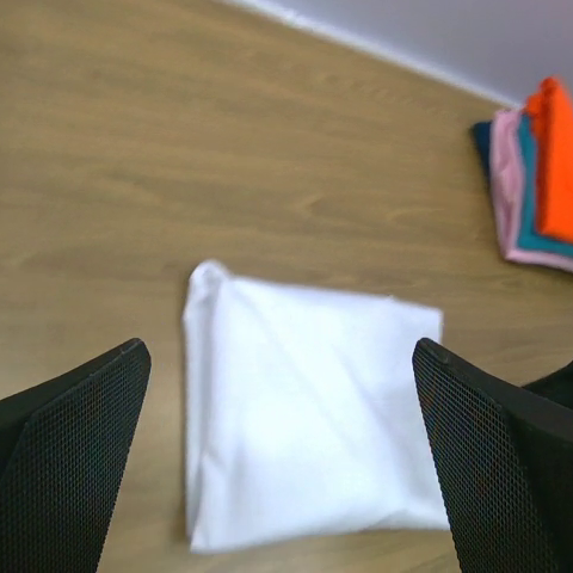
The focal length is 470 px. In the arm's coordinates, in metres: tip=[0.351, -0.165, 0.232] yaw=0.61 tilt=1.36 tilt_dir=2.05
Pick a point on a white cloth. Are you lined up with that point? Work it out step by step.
White cloth: at (307, 441)
Where the gripper would land if lowered straight down: (135, 436)
Offset right in the picture ≈ 0.113 m
Offset up in the picture ≈ 0.001 m
Picture right, in the arm's axes = (cos(yaw), sin(yaw)) = (cos(0.61), sin(0.61)) = (0.820, 0.573)
Picture up, in the arm's axes = (-sin(yaw), cos(yaw)) = (-0.573, 0.820)
Move = offset right · picture right + offset up · picture up = 0.113 · (0.820, 0.573) + 0.001 · (-0.573, 0.820) = (0.092, 0.066) m
New position = tip + move = (0.351, -0.165) + (0.092, 0.066) = (0.443, -0.099) m
Distance to move = √(0.092² + 0.066²) = 0.113 m
Lined up (within 0.02 m)? 0.113 ≥ 0.02, so no
